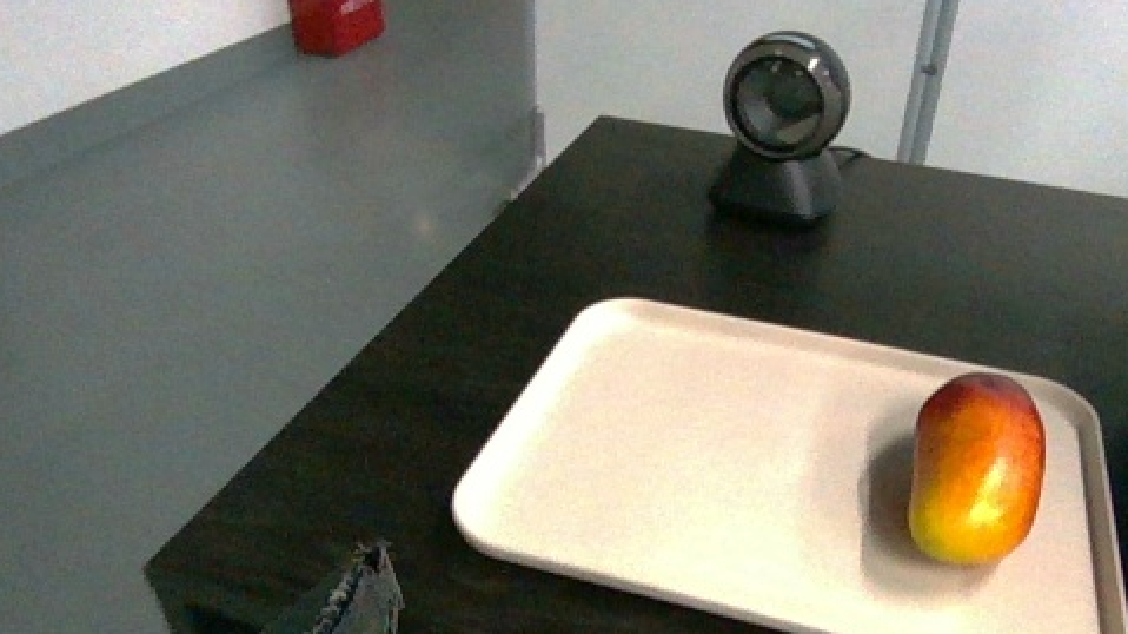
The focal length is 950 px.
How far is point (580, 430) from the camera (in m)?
0.501
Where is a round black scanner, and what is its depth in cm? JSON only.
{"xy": [780, 126], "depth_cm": 68.7}
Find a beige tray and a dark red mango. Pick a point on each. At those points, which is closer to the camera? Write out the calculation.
Beige tray: at (693, 456), depth ≈ 49.0 cm
Dark red mango: at (976, 465), depth ≈ 41.7 cm
Compare the depths: 41.7 < 49.0
Closer to the camera: dark red mango
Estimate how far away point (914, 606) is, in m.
0.412
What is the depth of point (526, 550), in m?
0.417
